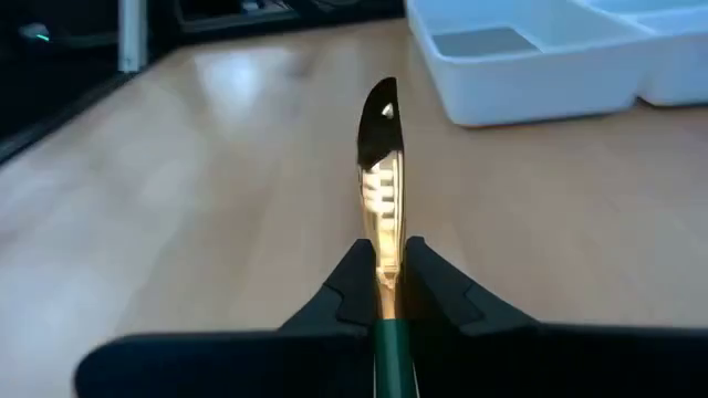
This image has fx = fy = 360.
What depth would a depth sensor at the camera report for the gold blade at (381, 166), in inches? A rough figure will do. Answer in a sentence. From the lens, the gold blade at (381, 166) is about 4 inches away.
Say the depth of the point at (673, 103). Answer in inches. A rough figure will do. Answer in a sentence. The point at (673, 103) is at a depth of 9 inches.
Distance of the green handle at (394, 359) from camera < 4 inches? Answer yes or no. Yes
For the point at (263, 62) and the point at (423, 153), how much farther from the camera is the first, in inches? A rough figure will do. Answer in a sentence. The depth gap between the point at (423, 153) and the farther point at (263, 62) is 8 inches.
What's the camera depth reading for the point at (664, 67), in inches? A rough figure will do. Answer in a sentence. Relative to the camera, the point at (664, 67) sits at a depth of 8 inches.
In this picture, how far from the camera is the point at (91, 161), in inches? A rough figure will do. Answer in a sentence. The point at (91, 161) is at a depth of 11 inches.
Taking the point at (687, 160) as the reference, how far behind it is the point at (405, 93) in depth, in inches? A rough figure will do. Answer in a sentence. With the point at (687, 160) set to zero depth, the point at (405, 93) sits at 5 inches.
